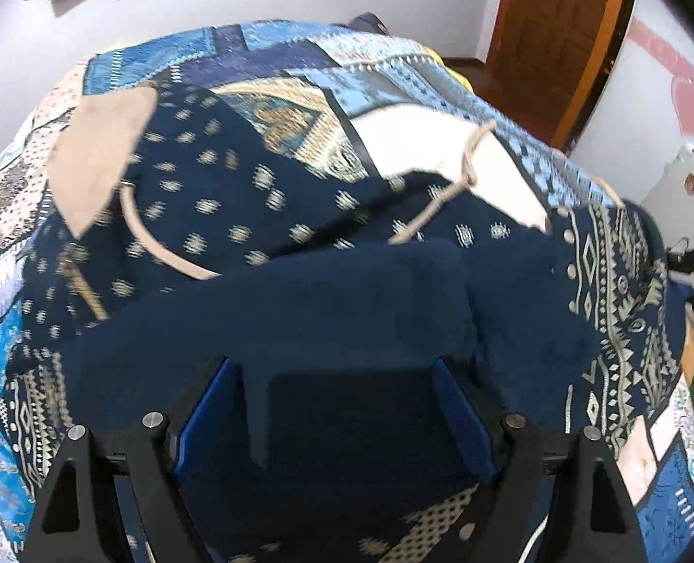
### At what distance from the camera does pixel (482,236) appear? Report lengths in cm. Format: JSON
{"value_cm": 14.6}

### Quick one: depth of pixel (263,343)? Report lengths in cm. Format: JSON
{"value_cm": 10.7}

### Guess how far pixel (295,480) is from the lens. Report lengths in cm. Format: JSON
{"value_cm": 9.0}

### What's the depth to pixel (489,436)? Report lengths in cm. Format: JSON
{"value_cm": 6.6}

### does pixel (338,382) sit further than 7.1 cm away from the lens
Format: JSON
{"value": true}

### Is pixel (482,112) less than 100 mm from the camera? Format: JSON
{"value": false}

